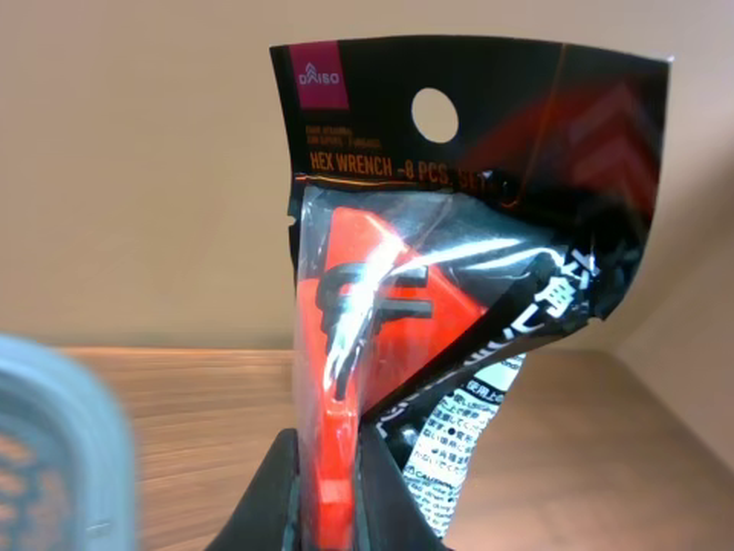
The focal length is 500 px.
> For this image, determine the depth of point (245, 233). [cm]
approximately 56.7 centimetres
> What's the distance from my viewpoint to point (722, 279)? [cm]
approximately 107.2 centimetres
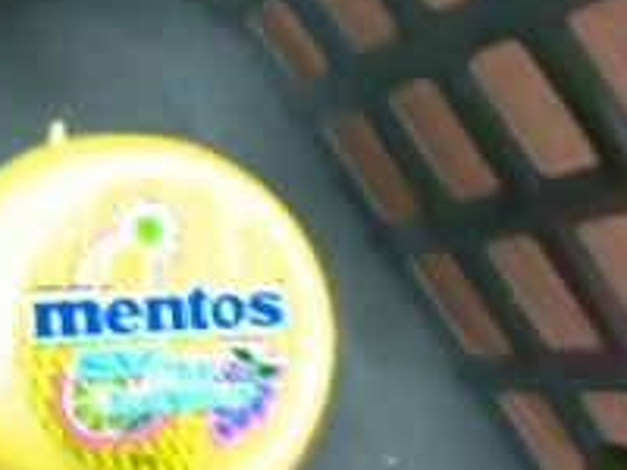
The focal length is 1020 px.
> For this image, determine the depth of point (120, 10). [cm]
approximately 22.4 centimetres
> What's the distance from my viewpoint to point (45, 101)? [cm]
approximately 21.9 centimetres
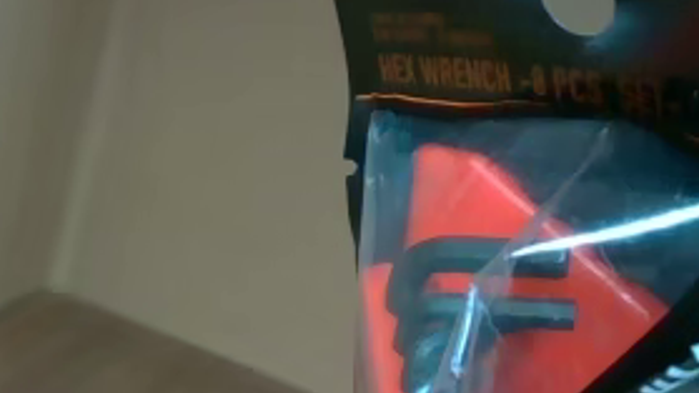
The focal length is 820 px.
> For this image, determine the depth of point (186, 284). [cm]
approximately 106.9 centimetres
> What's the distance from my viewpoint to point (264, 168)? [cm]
approximately 101.6 centimetres
